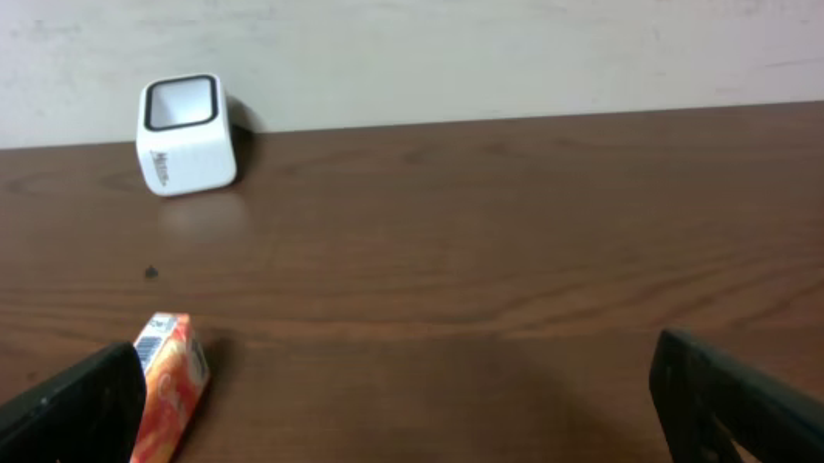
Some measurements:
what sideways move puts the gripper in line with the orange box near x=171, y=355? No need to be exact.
Close to 11 cm left.
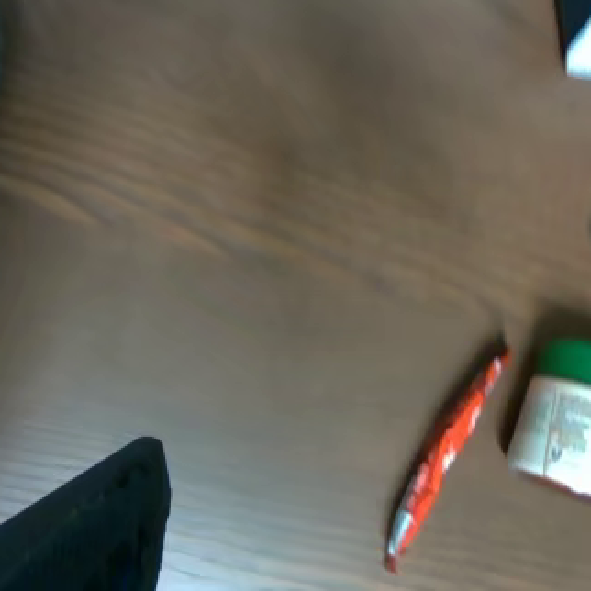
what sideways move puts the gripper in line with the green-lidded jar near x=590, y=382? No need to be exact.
Close to 12 cm right.
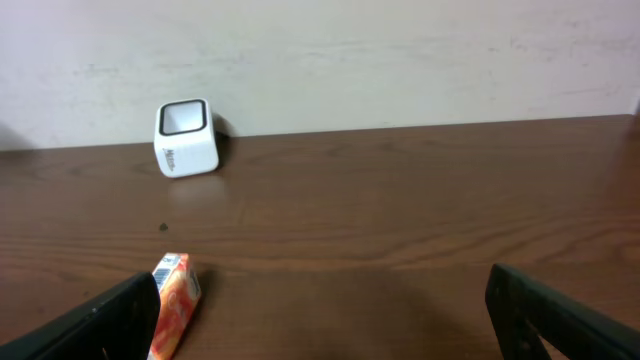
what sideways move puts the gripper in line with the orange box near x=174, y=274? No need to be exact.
Close to 11 cm left.
